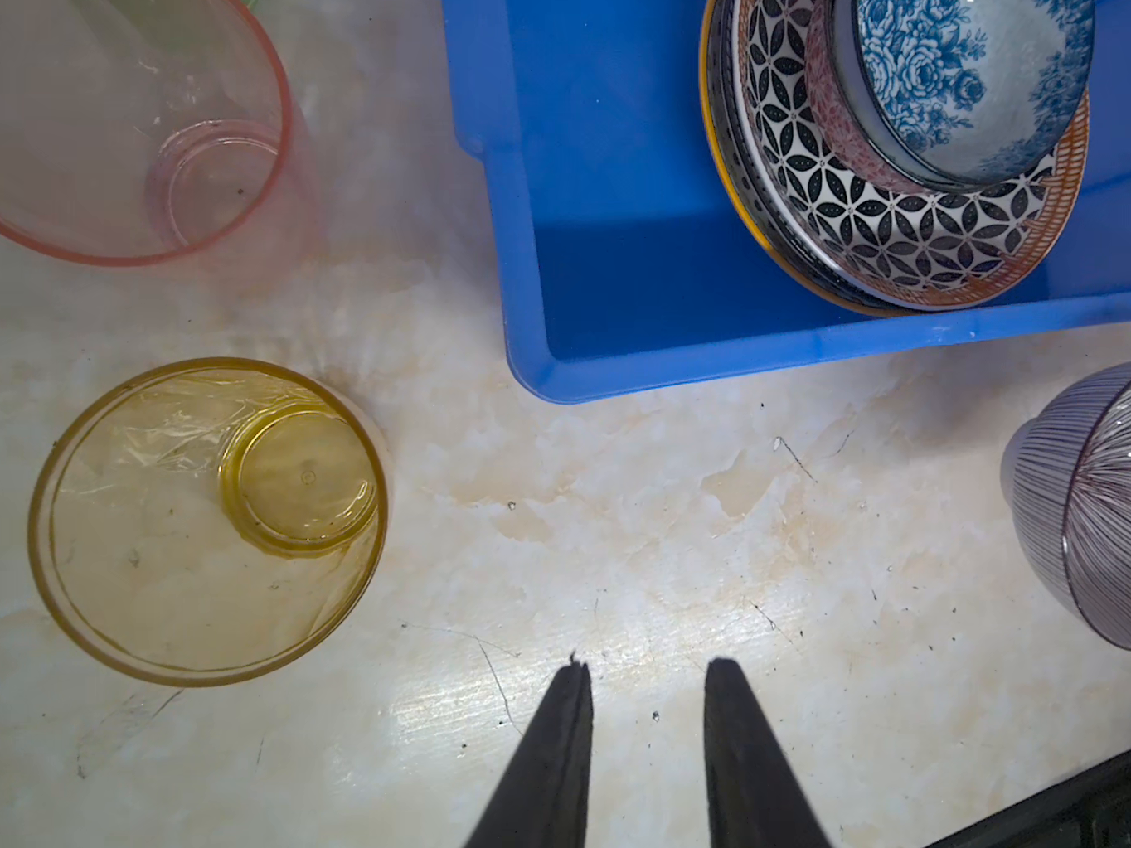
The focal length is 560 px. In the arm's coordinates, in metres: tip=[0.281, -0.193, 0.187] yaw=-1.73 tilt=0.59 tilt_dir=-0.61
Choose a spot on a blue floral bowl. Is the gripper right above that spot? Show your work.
Blue floral bowl: pixel (967, 37)
Going straight down, the gripper lands at: (532, 522)
Error right in the image ≈ 0.191 m
Error up in the image ≈ 0.211 m
Image right, in the arm's axes = (cos(yaw), sin(yaw)) = (cos(-1.73), sin(-1.73)) = (-0.159, -0.987)
Image up, in the arm's axes = (-sin(yaw), cos(yaw)) = (0.987, -0.159)
Move = error right × image right + error up × image up = 0.191 × (-0.159, -0.987) + 0.211 × (0.987, -0.159) = (0.178, -0.222) m
New position = tip + move = (0.281, -0.193) + (0.178, -0.222) = (0.459, -0.415) m
Length of the move = √(0.178² + (-0.222)²) = 0.285 m
Lined up (within 0.02 m)? 0.285 ≥ 0.02, so no
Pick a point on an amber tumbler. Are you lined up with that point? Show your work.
Amber tumbler: pixel (208, 520)
Going straight down, the gripper lands at: (532, 522)
Error right in the image ≈ -0.129 m
Error up in the image ≈ 0.009 m
Image right, in the arm's axes = (cos(yaw), sin(yaw)) = (cos(-1.73), sin(-1.73)) = (-0.159, -0.987)
Image up, in the arm's axes = (-sin(yaw), cos(yaw)) = (0.987, -0.159)
Move = error right × image right + error up × image up = -0.129 × (-0.159, -0.987) + 0.009 × (0.987, -0.159) = (0.029, 0.126) m
New position = tip + move = (0.281, -0.193) + (0.029, 0.126) = (0.310, -0.067) m
Length of the move = √(0.029² + 0.126²) = 0.129 m
Lined up (within 0.02 m)? 0.129 ≥ 0.02, so no
